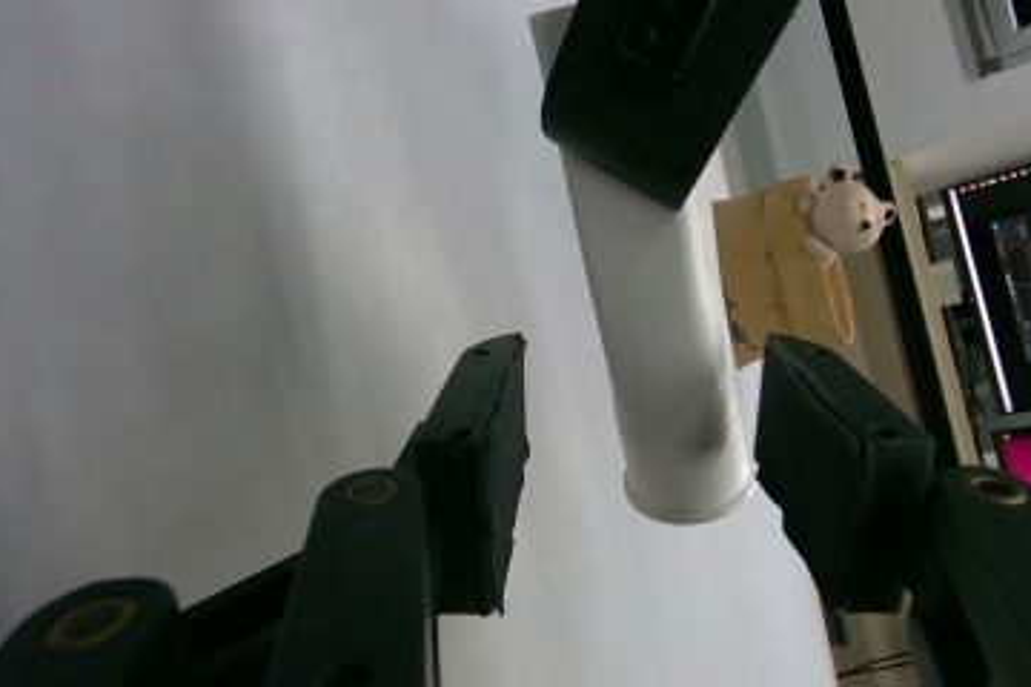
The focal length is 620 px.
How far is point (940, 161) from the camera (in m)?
1.41
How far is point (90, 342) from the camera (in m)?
0.09
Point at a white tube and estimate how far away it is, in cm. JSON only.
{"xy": [645, 241], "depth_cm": 8.2}
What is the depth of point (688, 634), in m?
0.24
